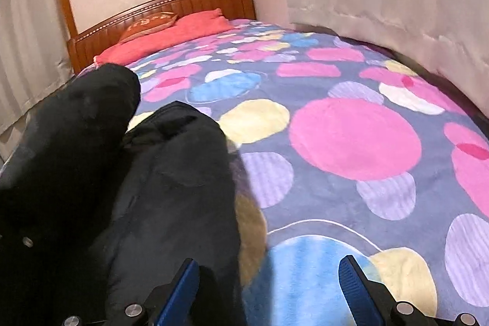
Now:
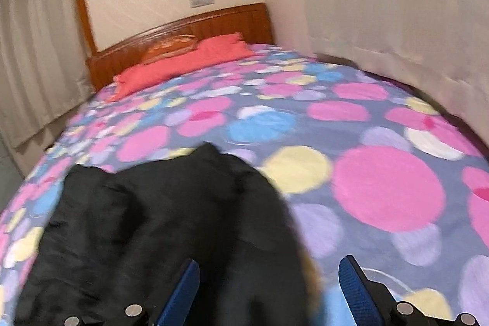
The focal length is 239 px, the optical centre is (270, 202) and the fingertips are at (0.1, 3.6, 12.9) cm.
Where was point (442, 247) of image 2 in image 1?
[418, 199]
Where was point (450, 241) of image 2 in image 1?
[429, 194]
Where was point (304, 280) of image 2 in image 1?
[248, 233]
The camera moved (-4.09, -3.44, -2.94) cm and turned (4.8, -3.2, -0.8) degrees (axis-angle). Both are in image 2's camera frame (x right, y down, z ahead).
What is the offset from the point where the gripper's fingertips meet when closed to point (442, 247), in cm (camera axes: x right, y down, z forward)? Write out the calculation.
Same point in image 1: (418, 199)
Lens distortion: too large to triangulate
Depth by eye ≈ 21.1 cm
Right of the camera ≈ 19.1 cm
Down from the camera ≈ 5.0 cm
From the fingertips = (right, down, depth) - fingertips = (19.1, 5.0, 21.1) - (0.1, 3.6, 12.9) = (19.0, 1.4, 8.2) cm
Is that point where the fingertips would close? no
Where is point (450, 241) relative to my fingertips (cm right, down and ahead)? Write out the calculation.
Same point in image 1: (429, 194)
Lens distortion: too large to triangulate
Depth by eye ≈ 21.3 cm
Right of the camera ≈ 20.5 cm
Down from the camera ≈ 4.5 cm
From the fingertips = (right, down, depth) - fingertips = (20.5, 4.5, 21.3) - (0.1, 3.6, 12.9) = (20.4, 0.9, 8.4) cm
Is that point where the fingertips would close? no
